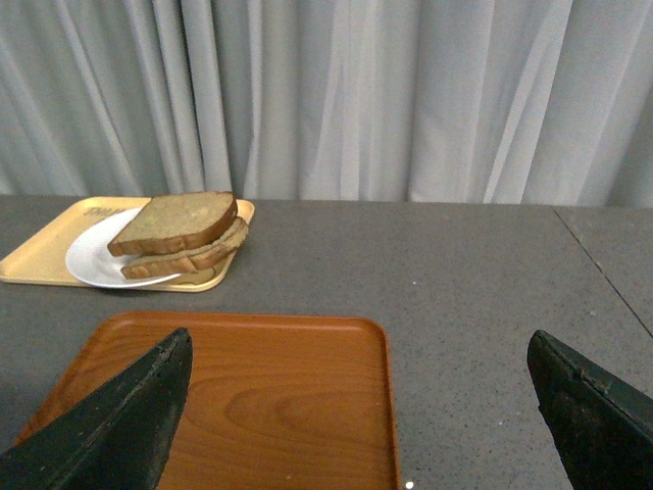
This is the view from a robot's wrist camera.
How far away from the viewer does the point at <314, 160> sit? approx. 66.4 centimetres
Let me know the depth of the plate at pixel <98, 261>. approx. 53.5 centimetres
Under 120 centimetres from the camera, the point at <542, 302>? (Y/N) Y
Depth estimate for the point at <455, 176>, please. approx. 64.9 centimetres
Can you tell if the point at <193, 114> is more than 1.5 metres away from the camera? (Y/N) N
